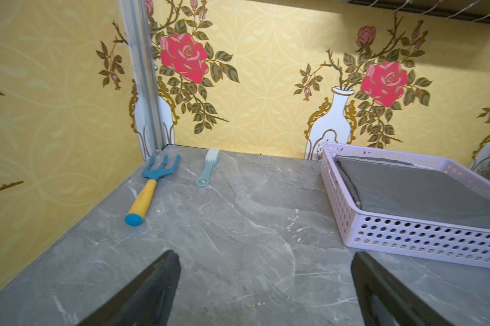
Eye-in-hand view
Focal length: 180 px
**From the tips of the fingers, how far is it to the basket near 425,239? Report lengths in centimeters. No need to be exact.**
About 32 centimeters.

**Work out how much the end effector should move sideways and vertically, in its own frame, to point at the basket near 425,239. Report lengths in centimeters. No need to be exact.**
25 centimeters right, 14 centimeters down.

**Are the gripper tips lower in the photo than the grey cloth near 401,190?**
Yes.

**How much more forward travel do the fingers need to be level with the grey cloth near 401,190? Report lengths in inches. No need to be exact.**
About 9 inches.

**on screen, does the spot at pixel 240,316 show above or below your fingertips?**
Below.

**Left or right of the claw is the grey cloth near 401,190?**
Right.

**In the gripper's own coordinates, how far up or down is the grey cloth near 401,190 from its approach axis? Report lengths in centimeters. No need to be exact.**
13 centimeters down.

